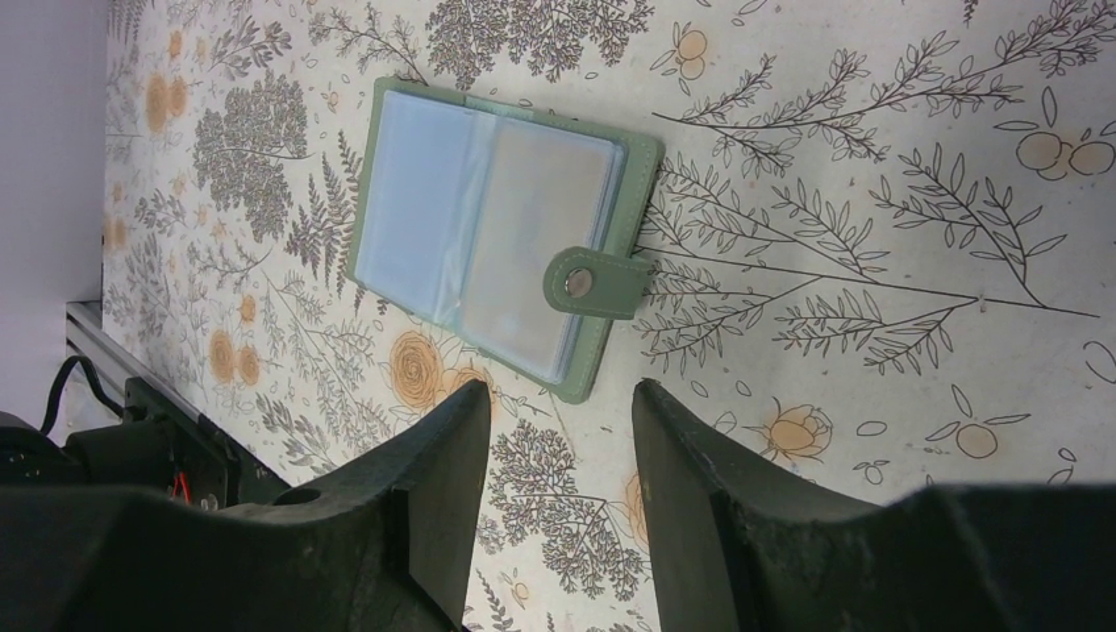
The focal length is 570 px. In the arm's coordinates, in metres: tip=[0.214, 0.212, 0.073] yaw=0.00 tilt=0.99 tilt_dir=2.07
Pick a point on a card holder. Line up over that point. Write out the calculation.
Card holder: pixel (506, 187)
Going straight down, the gripper lands at: (675, 365)
Offset right in the picture ≈ -0.067 m
Offset up in the picture ≈ 0.068 m
Picture right, in the arm's axes = (cos(yaw), sin(yaw)) = (cos(0.00), sin(0.00)) = (1.000, 0.000)
Picture up, in the arm's axes = (-sin(yaw), cos(yaw)) = (0.000, 1.000)
Move = offset right × picture right + offset up × picture up = -0.067 × (1.000, 0.000) + 0.068 × (0.000, 1.000) = (-0.067, 0.068) m
Goal = tip + move = (0.214, 0.212) + (-0.067, 0.068) = (0.147, 0.280) m
Length of the move = √((-0.067)² + 0.068²) = 0.095 m
Lined up before moving (within 0.02 m)? 0.095 ≥ 0.02, so no
